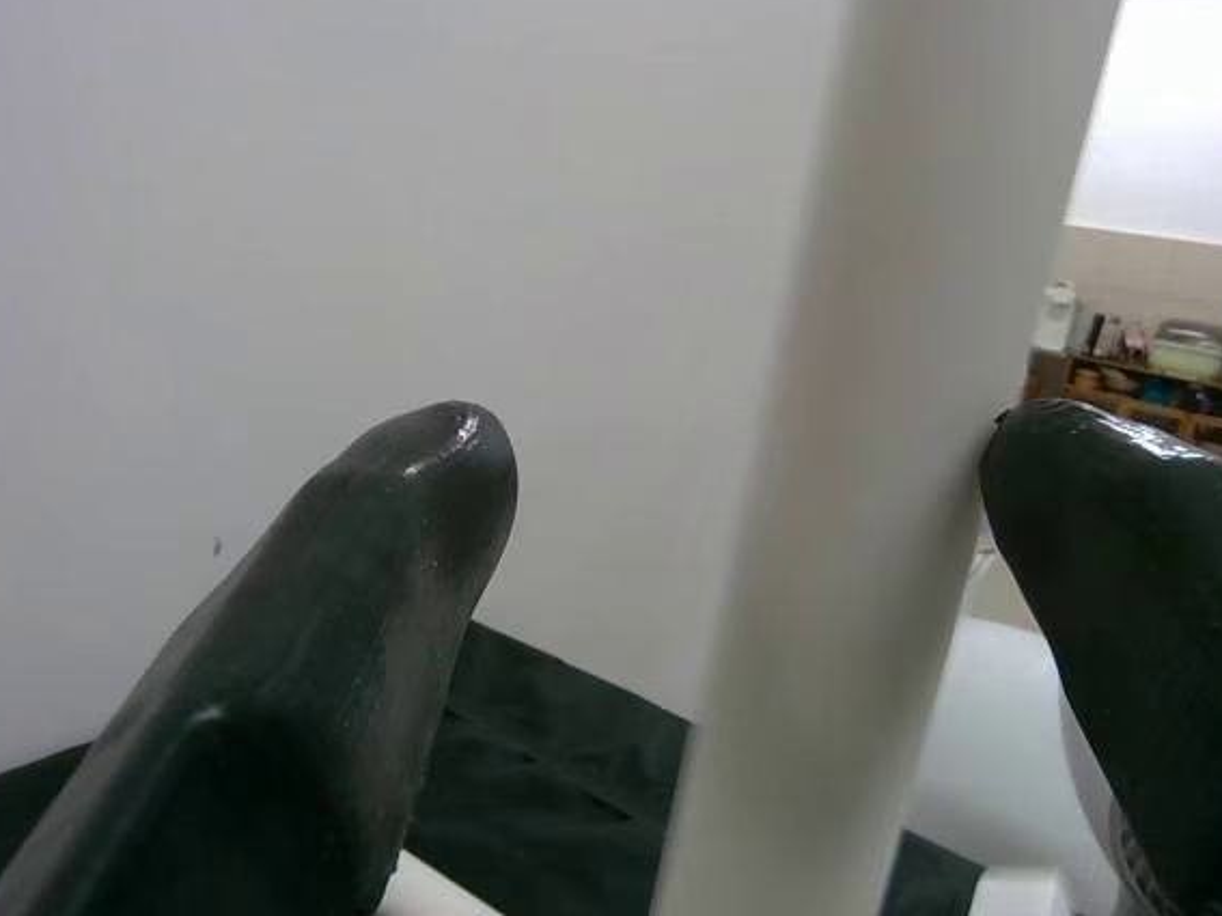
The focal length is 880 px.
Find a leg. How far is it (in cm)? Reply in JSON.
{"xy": [897, 399], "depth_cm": 9.4}
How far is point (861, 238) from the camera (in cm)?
9.3
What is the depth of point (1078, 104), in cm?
9.4
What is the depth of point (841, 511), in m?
0.095
